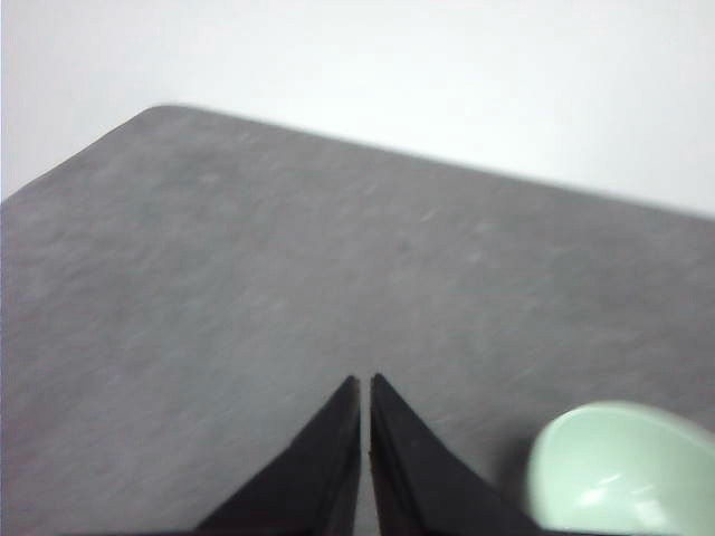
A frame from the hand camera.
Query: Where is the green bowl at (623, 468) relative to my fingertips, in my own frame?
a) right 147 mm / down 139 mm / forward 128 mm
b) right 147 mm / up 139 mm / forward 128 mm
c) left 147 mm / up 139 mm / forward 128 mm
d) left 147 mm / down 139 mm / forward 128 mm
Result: a) right 147 mm / down 139 mm / forward 128 mm
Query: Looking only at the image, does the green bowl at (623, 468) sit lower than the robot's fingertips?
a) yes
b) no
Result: a) yes
